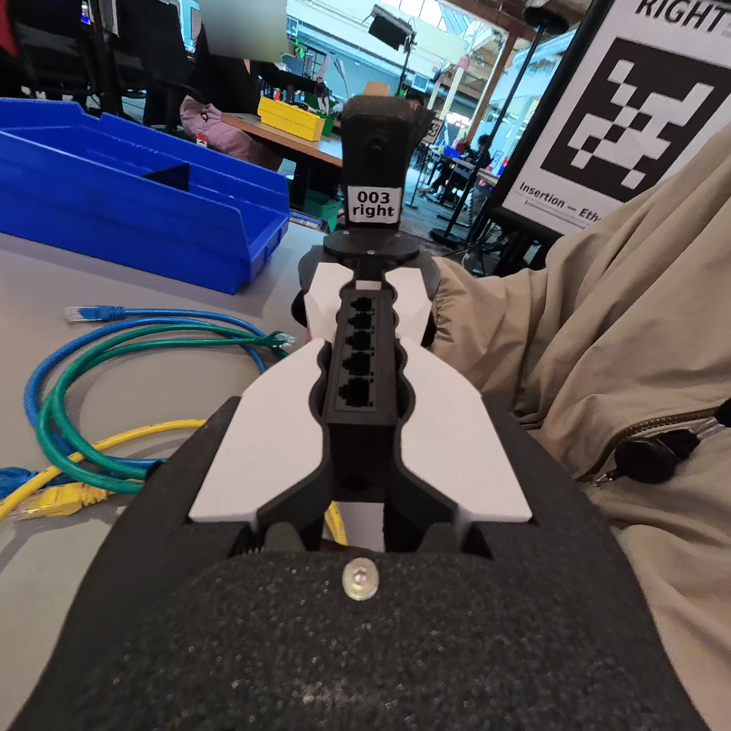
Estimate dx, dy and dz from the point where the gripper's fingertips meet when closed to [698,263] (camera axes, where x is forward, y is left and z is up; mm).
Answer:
(82, -246, 65)

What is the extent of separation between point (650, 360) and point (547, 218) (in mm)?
365

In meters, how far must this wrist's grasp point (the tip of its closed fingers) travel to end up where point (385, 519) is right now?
0.136

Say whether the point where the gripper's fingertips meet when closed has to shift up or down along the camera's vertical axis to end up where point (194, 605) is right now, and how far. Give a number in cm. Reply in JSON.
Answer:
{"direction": "down", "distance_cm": 4.6}

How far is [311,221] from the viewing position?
1591mm

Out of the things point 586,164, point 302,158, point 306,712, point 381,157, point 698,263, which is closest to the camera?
point 306,712

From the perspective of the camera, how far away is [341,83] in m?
3.977

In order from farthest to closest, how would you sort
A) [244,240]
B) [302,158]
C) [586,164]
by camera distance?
[302,158]
[586,164]
[244,240]

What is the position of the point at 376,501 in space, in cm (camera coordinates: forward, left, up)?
(11.4, -0.4, -5.1)

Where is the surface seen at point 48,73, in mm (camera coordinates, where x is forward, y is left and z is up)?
(1896, 1957, 1807)

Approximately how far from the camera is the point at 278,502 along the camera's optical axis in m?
0.064

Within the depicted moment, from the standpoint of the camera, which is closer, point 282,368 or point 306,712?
point 306,712

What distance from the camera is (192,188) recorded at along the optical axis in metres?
0.456

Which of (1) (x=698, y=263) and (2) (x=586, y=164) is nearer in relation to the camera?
(1) (x=698, y=263)

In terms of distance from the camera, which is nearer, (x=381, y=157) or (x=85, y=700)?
(x=85, y=700)

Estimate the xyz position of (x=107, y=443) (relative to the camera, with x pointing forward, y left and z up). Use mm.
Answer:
(181, 152, -46)

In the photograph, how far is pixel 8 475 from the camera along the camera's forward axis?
16.0 cm

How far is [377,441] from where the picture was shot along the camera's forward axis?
0.094 meters

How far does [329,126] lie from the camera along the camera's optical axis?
6.631ft

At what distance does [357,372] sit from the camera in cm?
11.3

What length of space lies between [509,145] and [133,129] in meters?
5.816

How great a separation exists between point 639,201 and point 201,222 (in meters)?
0.441

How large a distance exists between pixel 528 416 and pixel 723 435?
0.577ft

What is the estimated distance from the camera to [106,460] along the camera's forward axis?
16.7 cm

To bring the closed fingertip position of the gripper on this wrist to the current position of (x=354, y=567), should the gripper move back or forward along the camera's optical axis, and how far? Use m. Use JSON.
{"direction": "back", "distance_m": 0.092}

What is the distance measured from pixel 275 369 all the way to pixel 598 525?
9.3 cm

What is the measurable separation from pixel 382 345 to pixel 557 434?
260mm
